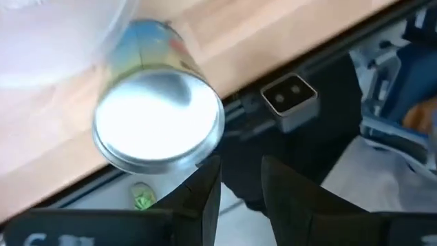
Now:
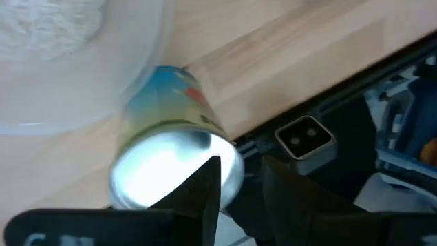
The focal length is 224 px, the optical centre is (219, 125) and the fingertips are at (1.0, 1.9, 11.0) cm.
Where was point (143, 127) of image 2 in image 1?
[123, 70]
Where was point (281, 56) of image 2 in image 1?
[265, 11]
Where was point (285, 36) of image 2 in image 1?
out of view
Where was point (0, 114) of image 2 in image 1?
out of view
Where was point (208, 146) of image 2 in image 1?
[189, 94]
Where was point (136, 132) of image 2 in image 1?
[117, 75]
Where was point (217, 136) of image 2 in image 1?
[197, 79]
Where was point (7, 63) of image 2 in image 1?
out of view
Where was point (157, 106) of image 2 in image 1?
[137, 52]
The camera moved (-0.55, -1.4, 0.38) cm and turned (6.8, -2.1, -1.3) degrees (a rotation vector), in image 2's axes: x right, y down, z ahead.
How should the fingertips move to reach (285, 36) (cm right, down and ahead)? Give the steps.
In image 1: out of view, so can't triangulate
Depth ≈ 19.3 cm
Right of the camera = (x - centre x) × depth / focal length = (285 - 219) × 19.3 / 224 = 5.7 cm
Down from the camera = (y - centre y) × depth / focal length = (36 - 125) × 19.3 / 224 = -7.7 cm
From the fingertips = (right, down, depth) - fingertips = (5.7, -7.7, 19.3) - (1.0, 1.9, 11.0) = (4.7, -9.6, 8.3) cm
Between the fingers? no
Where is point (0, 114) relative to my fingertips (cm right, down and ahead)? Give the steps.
In image 1: out of view, so can't triangulate
Depth ≈ 15.9 cm
Right of the camera ≈ -15.8 cm
Down from the camera ≈ -0.7 cm
From the fingertips = (right, down, depth) - fingertips = (-15.8, -0.7, 15.9) - (1.0, 1.9, 11.0) = (-16.8, -2.6, 4.9) cm
Between the fingers? no
